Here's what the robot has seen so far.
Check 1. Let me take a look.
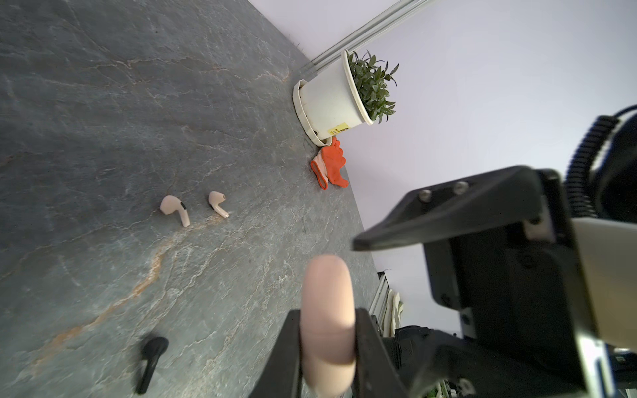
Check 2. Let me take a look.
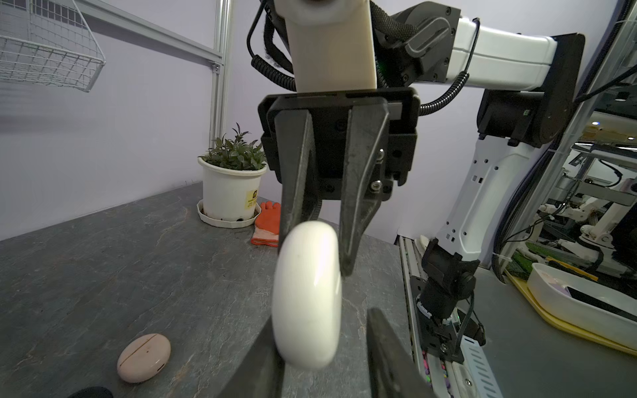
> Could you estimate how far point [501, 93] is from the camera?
about 33.7 cm
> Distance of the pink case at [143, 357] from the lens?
about 25.7 cm
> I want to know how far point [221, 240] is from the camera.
about 51.4 cm
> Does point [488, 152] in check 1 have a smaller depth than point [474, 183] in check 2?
no
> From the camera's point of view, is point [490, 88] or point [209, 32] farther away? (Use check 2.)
point [209, 32]
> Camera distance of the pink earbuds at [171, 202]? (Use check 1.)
about 20.7 cm
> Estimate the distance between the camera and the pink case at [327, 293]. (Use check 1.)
about 7.9 cm
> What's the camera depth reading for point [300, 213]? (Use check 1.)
about 41.3 cm
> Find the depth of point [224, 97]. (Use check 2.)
about 79.4 cm
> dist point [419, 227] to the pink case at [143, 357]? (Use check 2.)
about 73.9 cm
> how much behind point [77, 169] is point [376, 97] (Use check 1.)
about 32.4 cm
